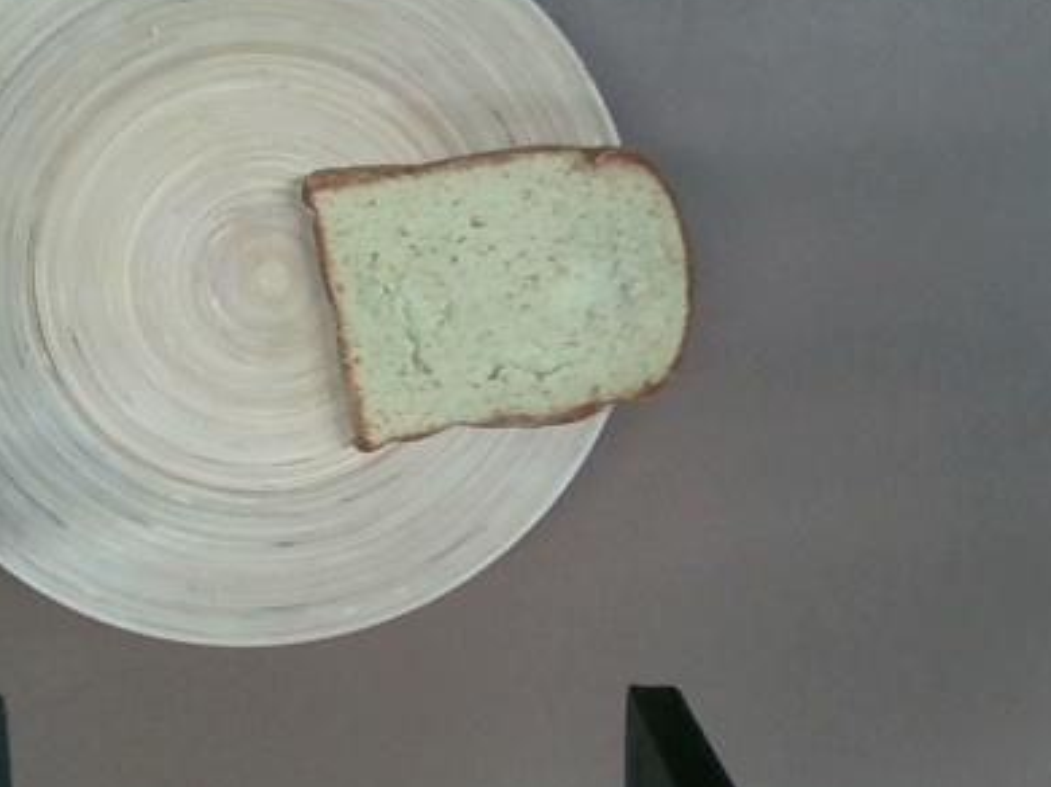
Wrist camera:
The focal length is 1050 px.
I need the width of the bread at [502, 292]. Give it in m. 0.139 m
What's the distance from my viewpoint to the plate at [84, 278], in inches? 16.6 in
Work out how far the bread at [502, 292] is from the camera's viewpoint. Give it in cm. 41.0 cm
